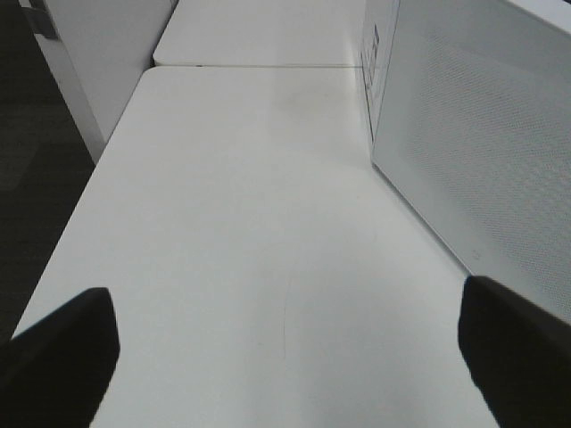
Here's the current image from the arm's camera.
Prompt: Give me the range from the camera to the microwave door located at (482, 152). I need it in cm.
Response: The depth is 34.7 centimeters.

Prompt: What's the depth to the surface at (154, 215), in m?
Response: Roughly 0.471 meters.

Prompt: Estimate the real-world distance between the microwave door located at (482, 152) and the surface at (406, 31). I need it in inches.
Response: Around 4.9 inches, point to point.

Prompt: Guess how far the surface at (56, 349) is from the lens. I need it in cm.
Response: It's 9.2 centimeters away.

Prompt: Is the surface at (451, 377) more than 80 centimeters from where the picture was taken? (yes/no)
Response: no

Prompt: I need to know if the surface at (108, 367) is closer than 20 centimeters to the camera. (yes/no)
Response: yes

